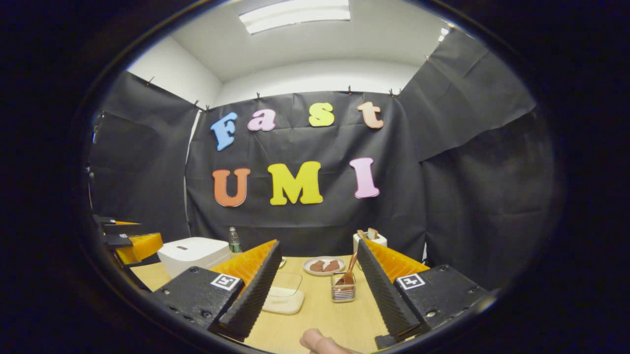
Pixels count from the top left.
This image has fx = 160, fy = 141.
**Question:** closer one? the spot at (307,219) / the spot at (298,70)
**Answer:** the spot at (307,219)

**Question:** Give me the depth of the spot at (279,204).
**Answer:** 102.1 cm

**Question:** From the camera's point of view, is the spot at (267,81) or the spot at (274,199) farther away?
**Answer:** the spot at (267,81)

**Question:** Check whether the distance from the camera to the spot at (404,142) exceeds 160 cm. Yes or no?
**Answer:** no

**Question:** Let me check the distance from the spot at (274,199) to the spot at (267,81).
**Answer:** 181.2 cm

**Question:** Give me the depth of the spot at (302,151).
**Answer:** 109.4 cm

